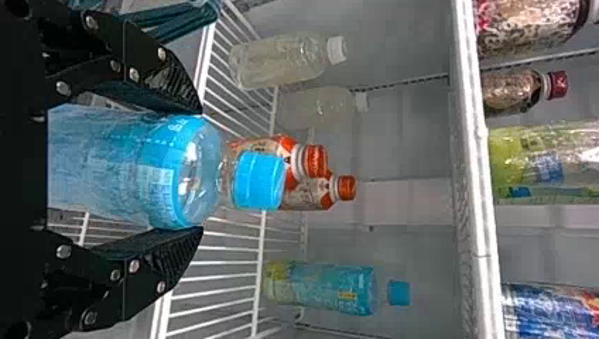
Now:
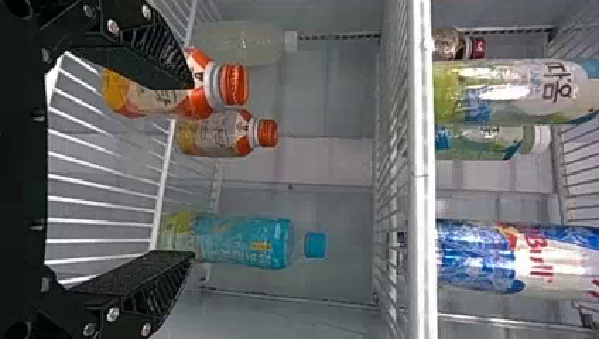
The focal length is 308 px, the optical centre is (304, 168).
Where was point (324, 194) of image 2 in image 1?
[405, 235]
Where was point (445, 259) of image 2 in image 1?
[522, 328]
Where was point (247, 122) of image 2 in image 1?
[328, 180]
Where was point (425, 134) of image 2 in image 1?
[485, 218]
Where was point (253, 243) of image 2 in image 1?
[340, 292]
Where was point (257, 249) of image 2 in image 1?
[344, 297]
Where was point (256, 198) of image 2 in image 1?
[341, 240]
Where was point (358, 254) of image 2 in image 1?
[446, 297]
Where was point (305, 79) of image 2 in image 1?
[378, 125]
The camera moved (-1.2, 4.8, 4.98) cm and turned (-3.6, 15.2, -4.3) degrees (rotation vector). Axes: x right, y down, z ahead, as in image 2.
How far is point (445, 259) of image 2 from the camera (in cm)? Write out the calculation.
In image 1: (522, 328)
Lens distortion: small
Corrected for the turn = (522, 328) rotated by (3.6, -15.2, 4.3) degrees = (403, 297)
Disparity in x = 403 − 445 = -42 px
Pixels from centre = 403 − 304 = 99 px
Depth = (focal length × move right − pixels from centre × move ahead) ÷ disparity = (308 × (-1.2) − 99 × 4.98) ÷ (-42) = (-369.6 − 493.02) ÷ (-42) = -862.62 ÷ (-42) = 20.5 cm
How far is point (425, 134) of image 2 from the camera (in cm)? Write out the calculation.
In image 1: (485, 218)
Lens distortion: small
Corrected for the turn = (485, 218) rotated by (3.6, -15.2, 4.3) degrees = (384, 203)
Disparity in y = 203 − 134 = 69 px
Pixels from centre = 203 − 168 = 35 px
Depth = (focal length × move down − pixels from centre × move ahead) ÷ disparity = (308 × 4.8 − 35 × 4.98) ÷ 69 = (1478.4 − 174.3) ÷ 69 = 1304.1 ÷ 69 = 18.9 cm
